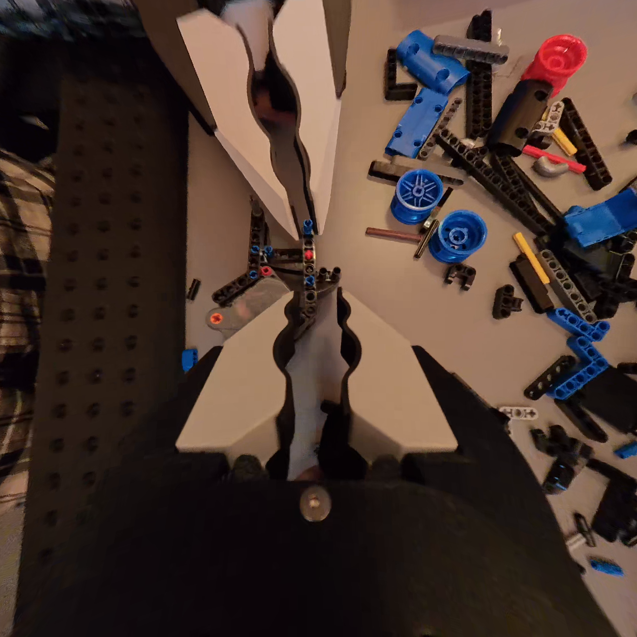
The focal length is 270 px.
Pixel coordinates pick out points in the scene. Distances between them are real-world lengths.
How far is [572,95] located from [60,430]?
17.13 inches

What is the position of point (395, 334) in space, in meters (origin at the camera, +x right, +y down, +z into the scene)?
(0.029, 0.006, 0.099)

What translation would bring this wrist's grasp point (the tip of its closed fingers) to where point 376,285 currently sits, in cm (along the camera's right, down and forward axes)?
(4.2, -0.9, 4.1)

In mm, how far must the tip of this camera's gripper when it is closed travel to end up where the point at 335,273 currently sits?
22

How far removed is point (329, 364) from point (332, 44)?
0.17 metres

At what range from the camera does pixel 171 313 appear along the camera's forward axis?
0.628 ft

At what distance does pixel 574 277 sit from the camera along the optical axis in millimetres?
178

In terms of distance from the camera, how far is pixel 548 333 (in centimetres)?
17.9

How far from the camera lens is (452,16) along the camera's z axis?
0.717ft

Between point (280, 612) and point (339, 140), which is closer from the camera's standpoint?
point (280, 612)

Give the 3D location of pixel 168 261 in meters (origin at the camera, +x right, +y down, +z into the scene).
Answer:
(-0.110, -0.041, 0.195)

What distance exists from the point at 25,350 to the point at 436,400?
261mm

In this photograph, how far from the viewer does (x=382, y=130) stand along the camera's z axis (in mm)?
210

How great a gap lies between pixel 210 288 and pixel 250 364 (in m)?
0.14

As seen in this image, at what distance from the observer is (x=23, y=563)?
166mm

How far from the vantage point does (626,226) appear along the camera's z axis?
172 mm

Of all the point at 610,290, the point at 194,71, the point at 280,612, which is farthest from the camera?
the point at 610,290

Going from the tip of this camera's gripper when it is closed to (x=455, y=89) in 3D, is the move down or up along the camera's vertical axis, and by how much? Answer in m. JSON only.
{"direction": "up", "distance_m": 0.165}

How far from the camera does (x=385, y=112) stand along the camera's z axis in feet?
0.69

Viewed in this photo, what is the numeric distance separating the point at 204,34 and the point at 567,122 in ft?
0.80

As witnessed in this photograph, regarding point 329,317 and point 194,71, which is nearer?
point 194,71

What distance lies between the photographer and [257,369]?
0.276 feet

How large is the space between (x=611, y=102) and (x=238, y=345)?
1.034 ft

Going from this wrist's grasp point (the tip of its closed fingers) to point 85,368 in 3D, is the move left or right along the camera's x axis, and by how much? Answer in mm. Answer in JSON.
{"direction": "left", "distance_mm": 159}

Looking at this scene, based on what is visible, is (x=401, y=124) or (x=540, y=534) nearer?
(x=540, y=534)

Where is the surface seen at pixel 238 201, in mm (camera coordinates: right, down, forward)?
(-63, -92, 212)

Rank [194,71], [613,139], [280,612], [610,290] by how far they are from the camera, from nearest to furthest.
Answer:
[280,612]
[194,71]
[610,290]
[613,139]
